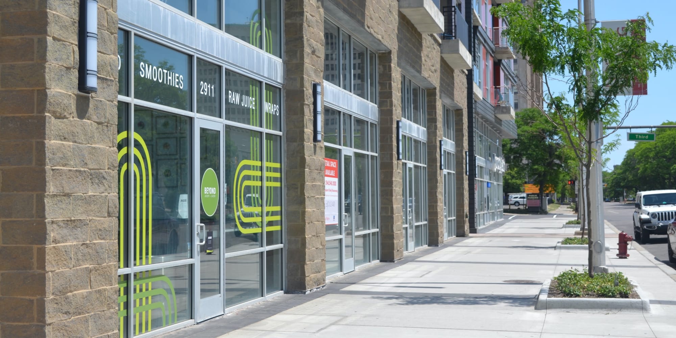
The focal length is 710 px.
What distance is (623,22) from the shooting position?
12922mm

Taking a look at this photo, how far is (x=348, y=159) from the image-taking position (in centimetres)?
1527

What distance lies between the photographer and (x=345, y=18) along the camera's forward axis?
46.2 feet

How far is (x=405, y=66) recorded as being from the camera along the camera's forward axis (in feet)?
62.8

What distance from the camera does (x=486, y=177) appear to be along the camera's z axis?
38.9 metres

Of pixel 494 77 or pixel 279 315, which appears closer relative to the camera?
pixel 279 315

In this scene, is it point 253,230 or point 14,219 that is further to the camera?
point 253,230

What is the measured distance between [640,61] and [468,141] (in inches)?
790

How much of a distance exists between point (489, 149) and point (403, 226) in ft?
72.7

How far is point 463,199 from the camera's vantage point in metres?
29.2

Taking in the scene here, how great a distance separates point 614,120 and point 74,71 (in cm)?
2648

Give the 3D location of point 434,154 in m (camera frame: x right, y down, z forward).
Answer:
(3.21, -0.49, 23.55)

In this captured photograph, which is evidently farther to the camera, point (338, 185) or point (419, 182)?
point (419, 182)

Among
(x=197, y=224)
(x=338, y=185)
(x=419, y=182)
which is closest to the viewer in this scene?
(x=197, y=224)

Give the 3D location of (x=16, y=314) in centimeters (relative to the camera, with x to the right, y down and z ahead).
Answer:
(-267, 121, 589)

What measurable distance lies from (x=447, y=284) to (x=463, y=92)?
54.8 feet

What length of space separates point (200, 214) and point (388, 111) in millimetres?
9126

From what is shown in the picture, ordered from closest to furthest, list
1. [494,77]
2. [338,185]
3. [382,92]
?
[338,185]
[382,92]
[494,77]

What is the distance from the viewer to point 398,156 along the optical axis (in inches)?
709

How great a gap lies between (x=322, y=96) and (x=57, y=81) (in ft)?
23.0

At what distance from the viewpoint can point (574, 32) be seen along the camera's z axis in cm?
1164

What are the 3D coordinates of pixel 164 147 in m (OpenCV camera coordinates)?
(-2.04, -0.25, 8.35)

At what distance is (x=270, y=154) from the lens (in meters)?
11.5
